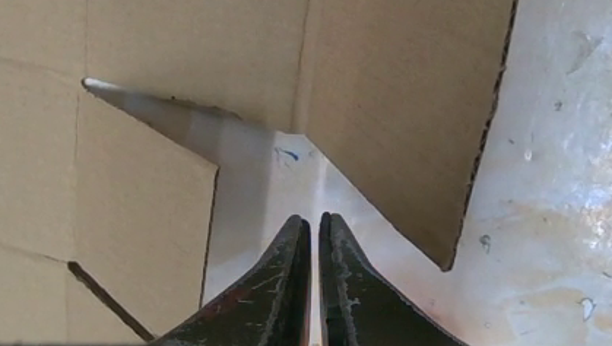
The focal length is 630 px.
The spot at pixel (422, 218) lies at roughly 4.2 in from the camera.
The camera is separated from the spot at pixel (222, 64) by 6.2 in.
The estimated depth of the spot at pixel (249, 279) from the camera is 4.1 in.
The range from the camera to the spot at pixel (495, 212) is 6.1 in.
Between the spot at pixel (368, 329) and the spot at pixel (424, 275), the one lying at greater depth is the spot at pixel (424, 275).
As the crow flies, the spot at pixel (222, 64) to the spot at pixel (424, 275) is 3.0 in.
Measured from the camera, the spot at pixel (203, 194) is 6.1 in away.
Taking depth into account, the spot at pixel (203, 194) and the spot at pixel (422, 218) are 2.6 in apart.
